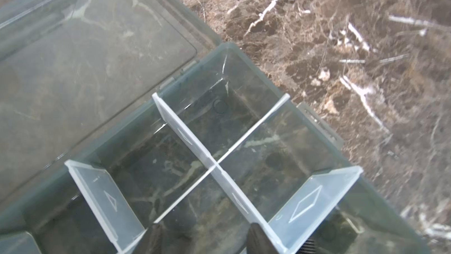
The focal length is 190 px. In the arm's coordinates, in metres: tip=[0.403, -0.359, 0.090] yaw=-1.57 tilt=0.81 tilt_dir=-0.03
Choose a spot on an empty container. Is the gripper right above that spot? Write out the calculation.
Empty container: at (207, 238)
Where the gripper would land: (201, 218)
Gap right in the picture ≈ 0.006 m
Gap up in the picture ≈ -0.015 m
Picture right, in the arm's axes = (cos(yaw), sin(yaw)) = (cos(-1.57), sin(-1.57)) = (0.001, -1.000)
Picture up, in the arm's axes = (-sin(yaw), cos(yaw)) = (1.000, 0.001)
Move = gap right · picture right + gap up · picture up = 0.006 · (0.001, -1.000) + (-0.015) · (1.000, 0.001) = (-0.015, -0.006) m
Target = tip + move = (0.403, -0.359) + (-0.015, -0.006) = (0.388, -0.365) m
Length of the move = √((-0.015)² + (-0.006)²) = 0.016 m
Lined up (within 0.02 m)? 0.016 < 0.02, so yes
